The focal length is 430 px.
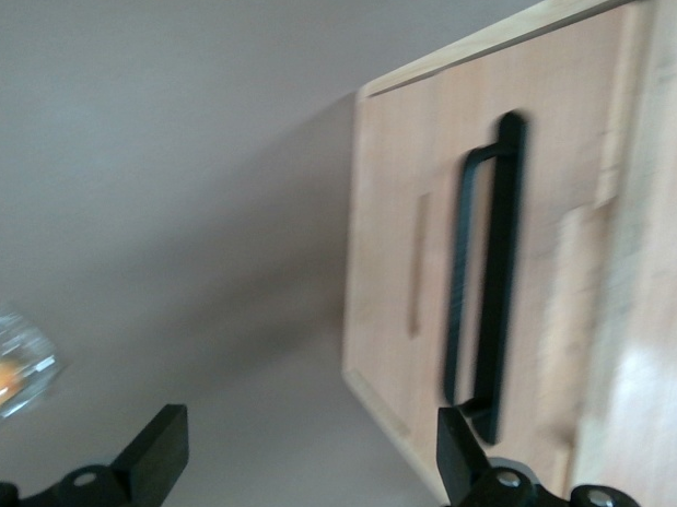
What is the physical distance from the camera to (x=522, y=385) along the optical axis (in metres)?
0.23

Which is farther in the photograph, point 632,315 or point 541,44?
point 541,44

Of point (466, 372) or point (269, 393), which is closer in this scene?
point (466, 372)

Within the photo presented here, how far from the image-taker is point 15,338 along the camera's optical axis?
0.38 meters

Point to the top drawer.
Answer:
[425,283]

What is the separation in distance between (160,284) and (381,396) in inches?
9.63

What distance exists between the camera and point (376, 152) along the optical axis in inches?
15.78

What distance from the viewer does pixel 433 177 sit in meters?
0.30

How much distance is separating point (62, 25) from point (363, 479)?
0.58 metres

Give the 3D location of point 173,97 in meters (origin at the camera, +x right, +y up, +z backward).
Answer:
(-0.155, 0.146, -0.398)

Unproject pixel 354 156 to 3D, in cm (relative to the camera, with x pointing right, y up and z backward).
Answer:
(1.8, 10.7, -46.9)

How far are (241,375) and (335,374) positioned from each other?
0.11m

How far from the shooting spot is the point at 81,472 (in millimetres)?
102

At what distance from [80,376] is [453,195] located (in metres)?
0.38

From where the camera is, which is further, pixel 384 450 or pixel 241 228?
pixel 384 450

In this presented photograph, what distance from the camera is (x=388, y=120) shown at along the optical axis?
1.215 ft

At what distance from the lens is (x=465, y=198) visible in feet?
0.77

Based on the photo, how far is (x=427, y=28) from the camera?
47.2 centimetres
